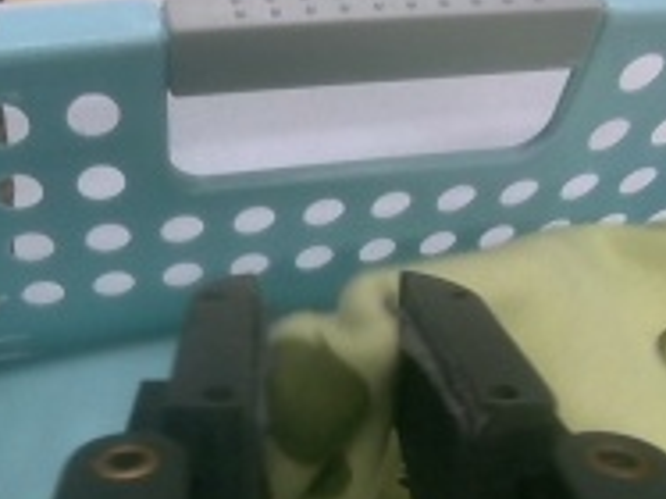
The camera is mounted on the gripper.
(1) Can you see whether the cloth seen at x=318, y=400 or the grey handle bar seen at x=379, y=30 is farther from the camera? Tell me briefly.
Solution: My answer is the grey handle bar.
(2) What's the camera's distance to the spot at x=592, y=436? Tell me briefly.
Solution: Roughly 7.6 centimetres.
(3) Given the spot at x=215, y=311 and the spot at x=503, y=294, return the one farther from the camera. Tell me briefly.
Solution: Probably the spot at x=503, y=294.
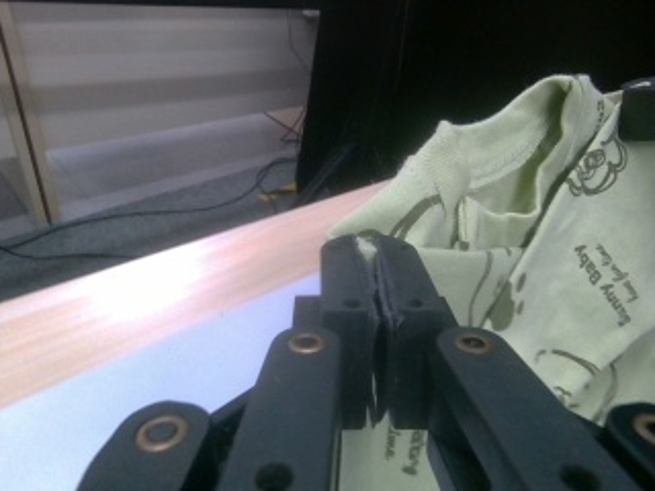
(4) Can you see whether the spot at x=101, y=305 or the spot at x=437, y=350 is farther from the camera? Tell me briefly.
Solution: My answer is the spot at x=101, y=305.
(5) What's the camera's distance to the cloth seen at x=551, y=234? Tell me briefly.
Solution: Roughly 18.6 centimetres.
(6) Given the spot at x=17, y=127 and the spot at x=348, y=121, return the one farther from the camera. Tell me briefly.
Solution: Probably the spot at x=348, y=121.
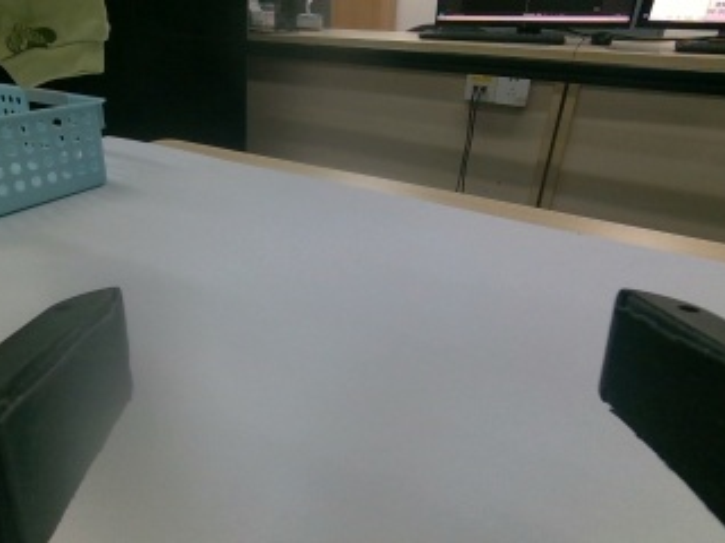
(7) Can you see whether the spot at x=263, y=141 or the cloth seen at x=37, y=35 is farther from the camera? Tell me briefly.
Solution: My answer is the spot at x=263, y=141.
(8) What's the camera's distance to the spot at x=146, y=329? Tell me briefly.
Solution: Roughly 27.0 centimetres.
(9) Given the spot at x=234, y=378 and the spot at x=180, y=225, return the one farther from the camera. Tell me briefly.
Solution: Probably the spot at x=180, y=225.
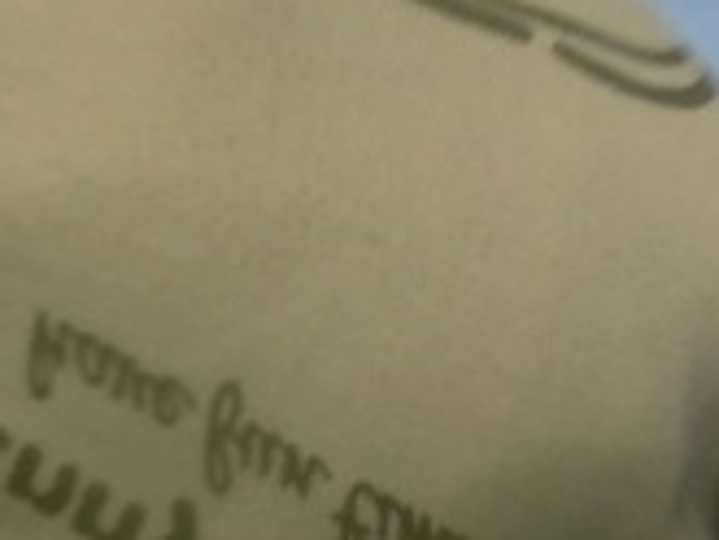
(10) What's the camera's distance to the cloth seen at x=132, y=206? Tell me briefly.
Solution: Roughly 8.0 centimetres.
